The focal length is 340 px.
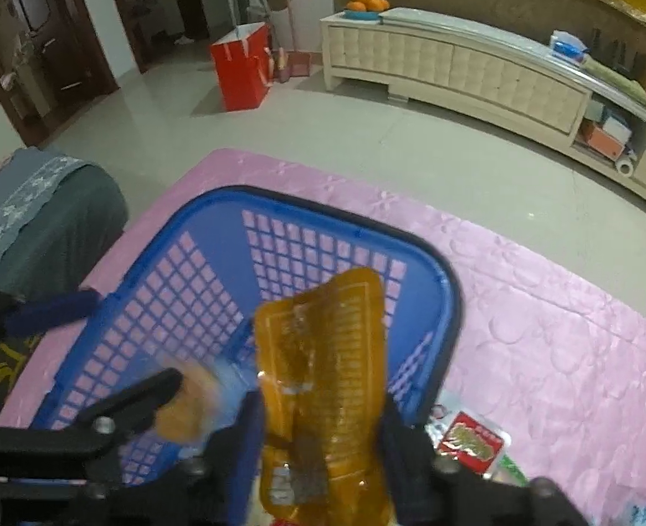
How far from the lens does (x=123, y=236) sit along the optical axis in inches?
15.23

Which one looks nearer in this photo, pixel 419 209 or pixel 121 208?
pixel 419 209

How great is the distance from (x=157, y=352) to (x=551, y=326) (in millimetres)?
346

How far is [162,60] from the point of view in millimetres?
2401

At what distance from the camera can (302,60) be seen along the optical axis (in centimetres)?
169.6

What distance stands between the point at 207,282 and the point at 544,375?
29.7cm

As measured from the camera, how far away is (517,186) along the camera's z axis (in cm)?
104.7

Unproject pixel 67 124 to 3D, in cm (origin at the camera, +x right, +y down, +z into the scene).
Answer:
(-196.2, -118.5, 194.2)

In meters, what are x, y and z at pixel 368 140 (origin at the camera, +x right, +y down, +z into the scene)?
(0.169, -0.467, 1.223)

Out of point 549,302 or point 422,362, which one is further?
point 549,302

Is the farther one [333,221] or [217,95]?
[217,95]

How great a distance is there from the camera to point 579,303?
28.4 centimetres

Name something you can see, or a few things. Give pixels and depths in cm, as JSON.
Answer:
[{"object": "amber pouch", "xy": [326, 380], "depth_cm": 10.6}, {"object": "pink tablecloth", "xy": [567, 358], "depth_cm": 25.1}]

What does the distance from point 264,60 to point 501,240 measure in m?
1.520

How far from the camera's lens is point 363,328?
10.3cm

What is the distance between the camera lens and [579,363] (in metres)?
0.246

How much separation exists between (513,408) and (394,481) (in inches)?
8.79

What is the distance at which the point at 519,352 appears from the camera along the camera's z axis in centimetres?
26.0
